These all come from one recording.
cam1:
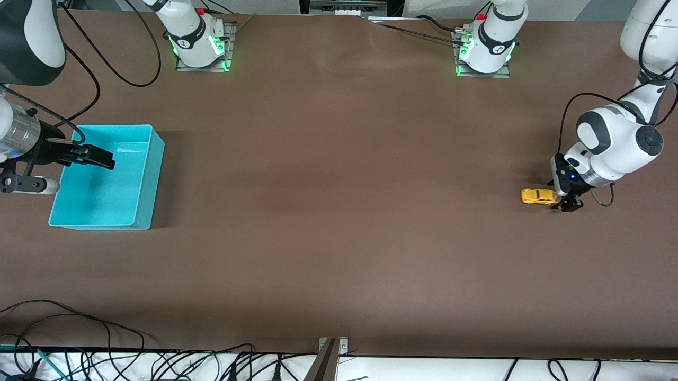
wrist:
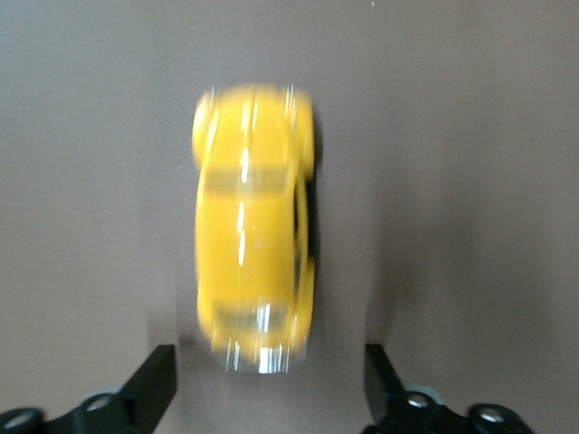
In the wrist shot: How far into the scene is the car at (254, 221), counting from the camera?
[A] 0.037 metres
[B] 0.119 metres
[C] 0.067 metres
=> B
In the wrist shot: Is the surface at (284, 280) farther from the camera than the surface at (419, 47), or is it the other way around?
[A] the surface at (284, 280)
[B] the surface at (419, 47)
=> B
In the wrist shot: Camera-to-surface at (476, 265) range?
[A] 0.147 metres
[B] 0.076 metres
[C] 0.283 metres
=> A
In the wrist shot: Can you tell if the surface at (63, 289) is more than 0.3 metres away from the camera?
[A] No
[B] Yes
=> A
